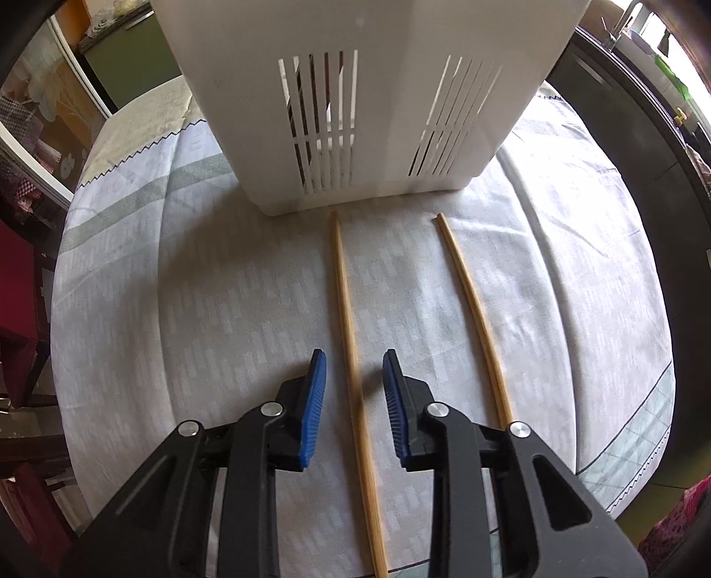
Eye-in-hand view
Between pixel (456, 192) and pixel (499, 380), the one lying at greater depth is pixel (456, 192).
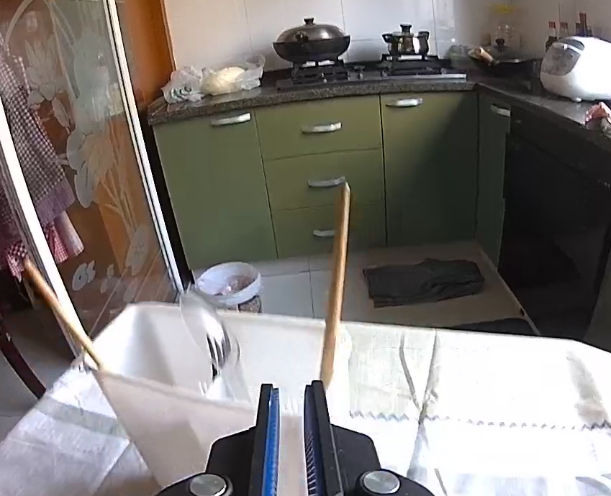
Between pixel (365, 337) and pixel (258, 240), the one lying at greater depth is pixel (258, 240).
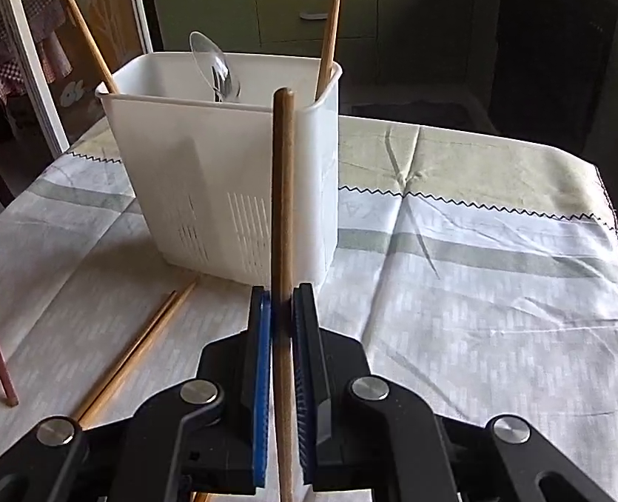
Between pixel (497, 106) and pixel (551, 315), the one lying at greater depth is pixel (497, 106).
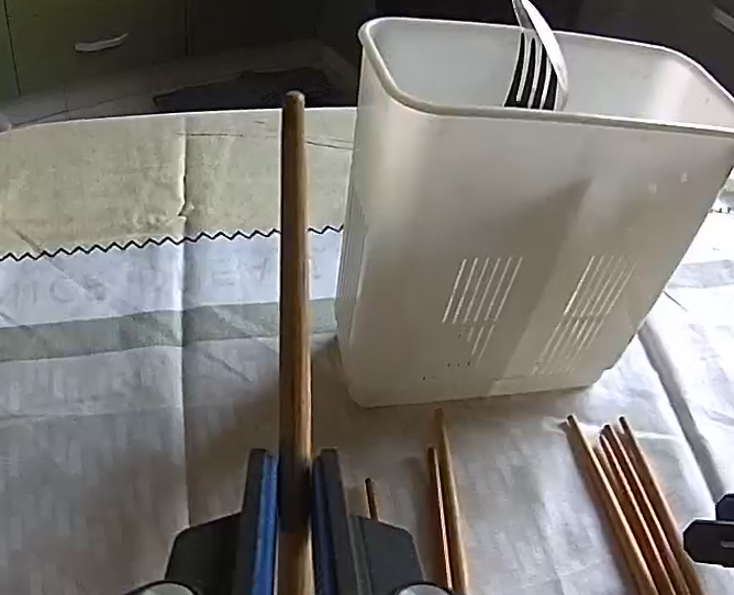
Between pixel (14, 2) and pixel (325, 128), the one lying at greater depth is pixel (14, 2).
